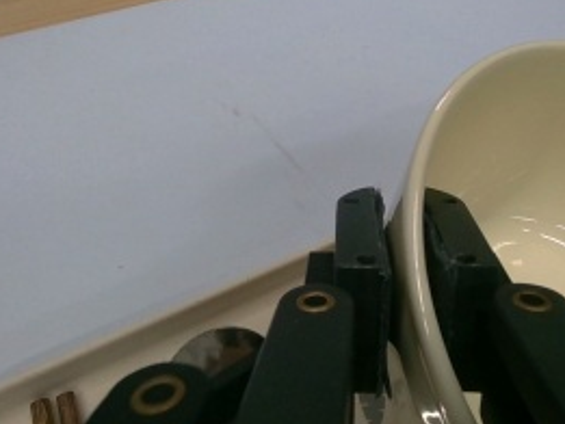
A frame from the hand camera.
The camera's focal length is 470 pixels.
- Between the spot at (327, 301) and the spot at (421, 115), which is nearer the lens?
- the spot at (327, 301)
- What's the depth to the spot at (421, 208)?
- around 8.2 cm
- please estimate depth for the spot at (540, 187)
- around 13.5 cm
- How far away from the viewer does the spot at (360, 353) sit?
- around 7.5 cm
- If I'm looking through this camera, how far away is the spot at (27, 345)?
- around 16.0 cm
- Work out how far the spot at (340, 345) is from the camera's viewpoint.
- around 6.2 cm
